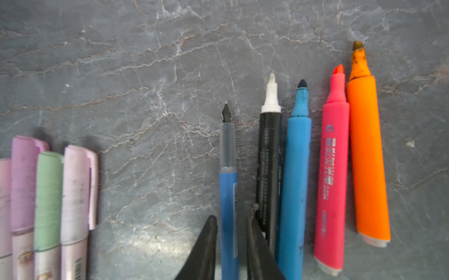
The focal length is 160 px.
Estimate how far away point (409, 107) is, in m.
0.112
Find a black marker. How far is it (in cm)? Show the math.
Location: (270, 125)
Opposite edges: (257, 164), (280, 165)
Apparent size = sqrt((280 - 257)^2 + (165 - 164)^2) = 23 px
Actual size ≈ 1.4 cm
Distance from the camera = focal length * actual size / apparent size = 160 * 1.4 / 23 = 9.7 cm
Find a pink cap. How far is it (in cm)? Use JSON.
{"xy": [80, 179], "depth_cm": 10.3}
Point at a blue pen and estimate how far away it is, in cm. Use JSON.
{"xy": [290, 253], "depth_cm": 9.3}
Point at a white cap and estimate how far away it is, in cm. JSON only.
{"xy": [272, 106], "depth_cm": 10.2}
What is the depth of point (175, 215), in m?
0.109
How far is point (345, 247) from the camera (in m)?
0.105
